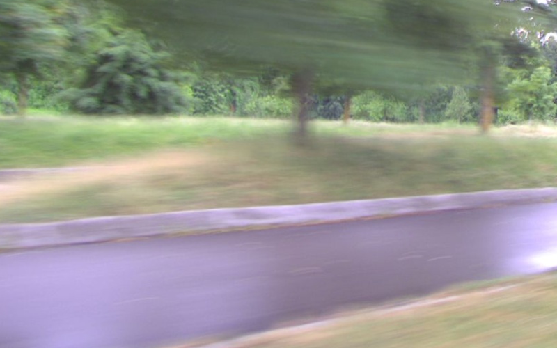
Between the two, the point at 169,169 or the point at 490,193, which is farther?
the point at 490,193

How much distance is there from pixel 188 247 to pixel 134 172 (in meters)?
1.96

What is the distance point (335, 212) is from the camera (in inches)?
366

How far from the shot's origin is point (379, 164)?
1111 centimetres

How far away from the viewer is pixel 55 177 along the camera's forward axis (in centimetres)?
837

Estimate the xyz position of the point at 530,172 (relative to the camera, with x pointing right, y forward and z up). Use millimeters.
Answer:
(4655, 12247, -4)

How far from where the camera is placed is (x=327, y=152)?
1112 cm

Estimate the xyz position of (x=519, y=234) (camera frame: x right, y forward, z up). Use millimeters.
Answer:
(2961, 8192, -724)

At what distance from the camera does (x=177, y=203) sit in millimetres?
8559

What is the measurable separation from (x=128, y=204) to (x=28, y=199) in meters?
1.00

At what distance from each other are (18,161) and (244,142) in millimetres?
3490

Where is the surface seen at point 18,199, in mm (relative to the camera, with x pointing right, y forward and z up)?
(-2679, 7894, -243)

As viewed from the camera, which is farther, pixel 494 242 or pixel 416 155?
pixel 416 155

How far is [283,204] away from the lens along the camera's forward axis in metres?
9.15

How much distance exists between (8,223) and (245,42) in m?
6.39

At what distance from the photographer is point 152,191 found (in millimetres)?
8685

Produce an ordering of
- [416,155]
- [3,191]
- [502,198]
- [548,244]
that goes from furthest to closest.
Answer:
[416,155]
[502,198]
[3,191]
[548,244]

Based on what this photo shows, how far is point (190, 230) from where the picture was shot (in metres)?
8.18

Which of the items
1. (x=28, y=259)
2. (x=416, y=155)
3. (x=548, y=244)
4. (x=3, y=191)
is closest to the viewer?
(x=28, y=259)

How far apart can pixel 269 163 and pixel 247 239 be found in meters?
2.35

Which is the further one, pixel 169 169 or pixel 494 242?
pixel 169 169

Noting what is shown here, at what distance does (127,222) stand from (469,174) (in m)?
5.90

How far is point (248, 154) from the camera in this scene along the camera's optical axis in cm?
1045
